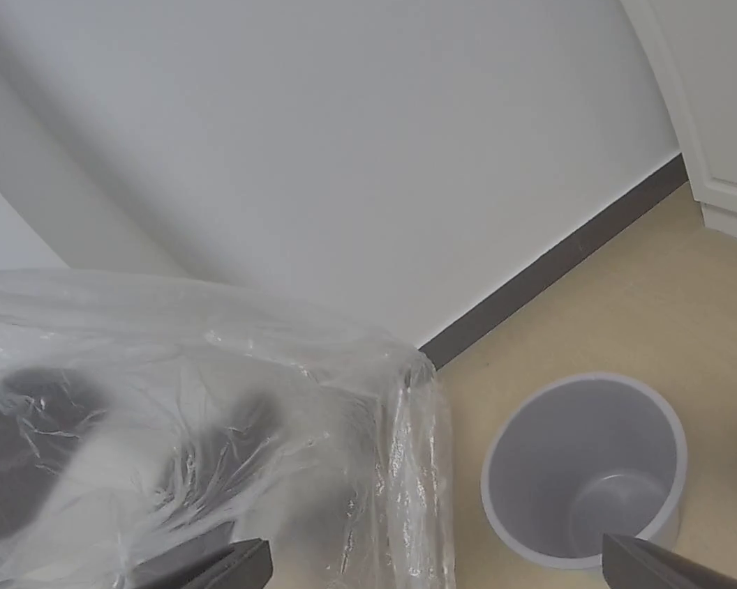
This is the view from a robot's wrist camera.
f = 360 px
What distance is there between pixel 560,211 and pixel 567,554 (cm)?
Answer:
~79.3 centimeters
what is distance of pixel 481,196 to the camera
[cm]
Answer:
~83.3 centimeters
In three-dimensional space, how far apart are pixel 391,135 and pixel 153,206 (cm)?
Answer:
~55.1 centimeters
